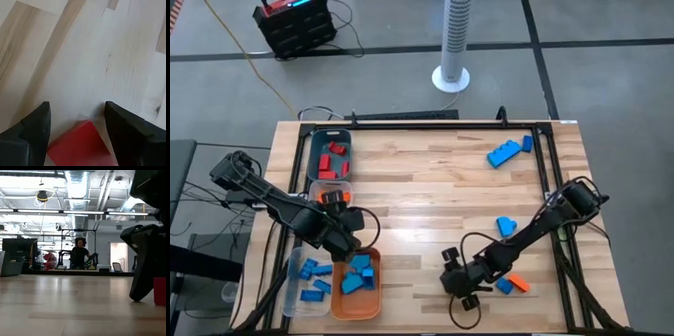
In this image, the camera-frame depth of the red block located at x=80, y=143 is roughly 9.3 centimeters.
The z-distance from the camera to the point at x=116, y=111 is 9.0 centimeters.
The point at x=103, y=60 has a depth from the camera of 11.7 centimeters.
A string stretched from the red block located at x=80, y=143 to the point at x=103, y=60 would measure 6.1 centimeters.
